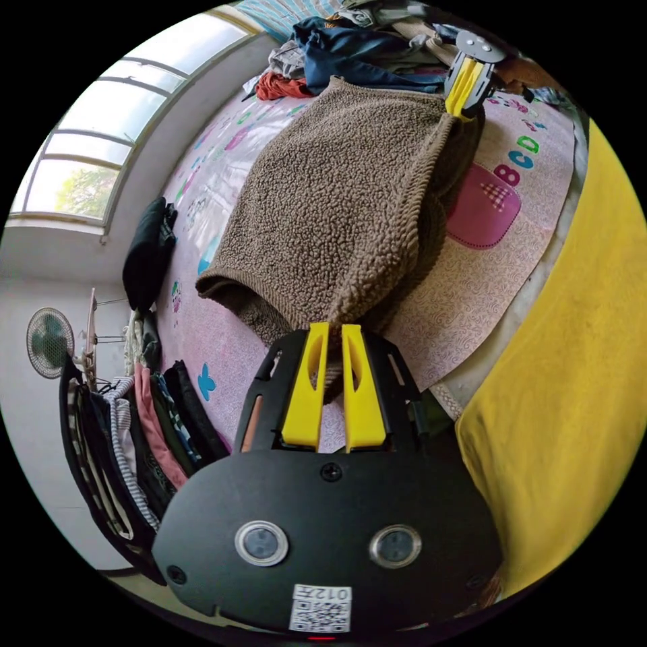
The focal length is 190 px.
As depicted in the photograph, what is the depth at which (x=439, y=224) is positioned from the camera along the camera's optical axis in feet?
0.58

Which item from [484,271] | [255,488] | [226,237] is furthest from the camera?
[226,237]

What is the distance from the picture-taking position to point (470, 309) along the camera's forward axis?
171 millimetres

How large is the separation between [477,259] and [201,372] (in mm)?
613

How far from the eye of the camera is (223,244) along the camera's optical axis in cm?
30.5

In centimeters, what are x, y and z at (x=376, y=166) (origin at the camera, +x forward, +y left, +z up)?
(17.1, -6.0, 19.3)

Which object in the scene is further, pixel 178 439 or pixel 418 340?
pixel 178 439

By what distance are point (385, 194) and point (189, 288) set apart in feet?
1.92

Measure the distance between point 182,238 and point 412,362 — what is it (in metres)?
0.84

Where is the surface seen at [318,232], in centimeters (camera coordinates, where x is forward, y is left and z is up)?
(20.4, 0.9, 11.2)

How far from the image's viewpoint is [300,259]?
0.22 metres

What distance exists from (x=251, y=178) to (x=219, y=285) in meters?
0.20

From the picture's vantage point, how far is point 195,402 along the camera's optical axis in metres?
0.44

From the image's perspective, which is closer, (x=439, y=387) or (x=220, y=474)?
(x=220, y=474)

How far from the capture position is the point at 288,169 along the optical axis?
225mm

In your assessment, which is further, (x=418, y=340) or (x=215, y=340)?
(x=215, y=340)

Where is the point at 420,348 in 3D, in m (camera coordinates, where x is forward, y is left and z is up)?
(0.196, -0.106, -0.022)

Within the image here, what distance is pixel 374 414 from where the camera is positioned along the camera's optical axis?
0.07 m

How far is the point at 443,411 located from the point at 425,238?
20.3 centimetres

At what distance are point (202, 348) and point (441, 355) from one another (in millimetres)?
516

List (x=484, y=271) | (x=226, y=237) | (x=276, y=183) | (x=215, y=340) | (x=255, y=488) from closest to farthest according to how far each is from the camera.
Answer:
(x=255, y=488)
(x=484, y=271)
(x=276, y=183)
(x=226, y=237)
(x=215, y=340)

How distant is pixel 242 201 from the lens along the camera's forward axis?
0.28 metres

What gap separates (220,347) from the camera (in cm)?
38.8
